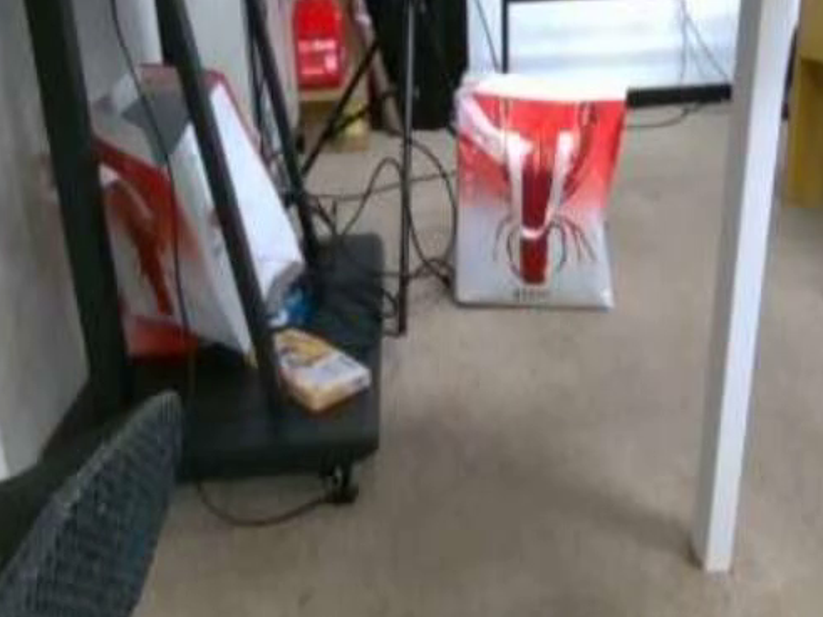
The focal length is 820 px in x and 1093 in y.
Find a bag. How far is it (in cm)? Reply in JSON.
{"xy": [537, 141], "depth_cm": 141.7}
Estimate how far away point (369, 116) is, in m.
2.70
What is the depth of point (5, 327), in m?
0.94
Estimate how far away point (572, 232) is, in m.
1.45
